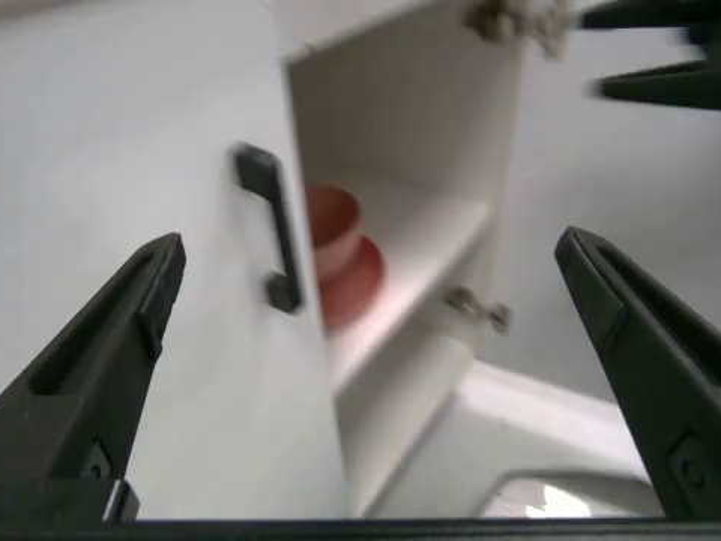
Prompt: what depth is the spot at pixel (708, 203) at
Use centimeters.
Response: 53.3 cm

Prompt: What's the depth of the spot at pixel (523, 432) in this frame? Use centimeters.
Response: 84.0 cm

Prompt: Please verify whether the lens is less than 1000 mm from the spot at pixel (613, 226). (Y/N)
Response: Y

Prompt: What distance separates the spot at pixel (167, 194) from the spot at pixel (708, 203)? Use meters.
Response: 0.556 m

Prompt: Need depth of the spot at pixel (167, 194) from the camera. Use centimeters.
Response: 20.9 cm

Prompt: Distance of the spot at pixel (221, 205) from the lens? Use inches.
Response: 9.4 in

